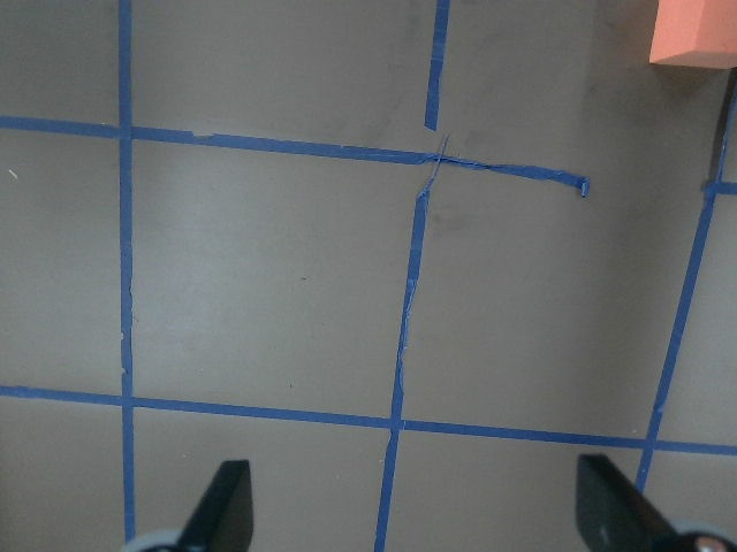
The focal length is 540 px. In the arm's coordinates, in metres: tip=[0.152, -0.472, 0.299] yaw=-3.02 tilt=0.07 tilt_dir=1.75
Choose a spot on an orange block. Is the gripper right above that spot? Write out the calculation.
Orange block: pixel (694, 29)
Going straight down, the gripper lands at: (385, 284)
Gap right in the image ≈ 0.216 m
Gap up in the image ≈ 0.184 m
Image right, in the arm's axes = (cos(yaw), sin(yaw)) = (cos(-3.02), sin(-3.02)) = (-0.993, -0.121)
Image up, in the arm's axes = (-sin(yaw), cos(yaw)) = (0.121, -0.993)
Move = gap right * image right + gap up * image up = 0.216 * (-0.993, -0.121) + 0.184 * (0.121, -0.993) = (-0.192, -0.209) m
Goal = tip + move = (0.152, -0.472) + (-0.192, -0.209) = (-0.040, -0.681) m
Length of the move = sqrt((-0.192)^2 + (-0.209)^2) = 0.284 m
Lined up (within 0.02 m)? 0.284 >= 0.02, so no
